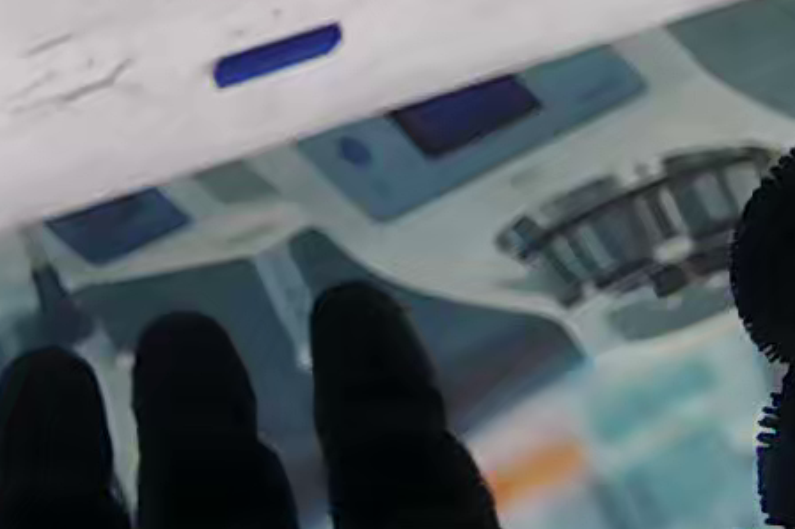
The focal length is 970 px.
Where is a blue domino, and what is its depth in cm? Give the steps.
Position in the image: (306, 52)
Opposite edges: (213, 75), (342, 36)
Apparent span = √((342 − 213)² + (75 − 36)²) = 135 px
Actual span ≈ 4.3 cm
Distance from the camera = focal length × actual span / apparent span = 970 × 4.3 / 135 = 30.9 cm
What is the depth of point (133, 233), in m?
0.71
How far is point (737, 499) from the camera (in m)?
0.80
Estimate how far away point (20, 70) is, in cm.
23.0
